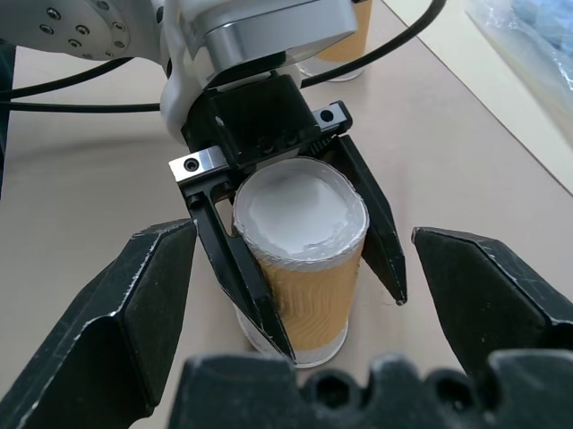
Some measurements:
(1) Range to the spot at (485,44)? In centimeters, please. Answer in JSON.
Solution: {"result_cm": 40.0}
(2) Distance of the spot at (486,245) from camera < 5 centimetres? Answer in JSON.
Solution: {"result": false}
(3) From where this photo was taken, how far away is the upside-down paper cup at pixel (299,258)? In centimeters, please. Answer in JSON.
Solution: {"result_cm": 12.4}
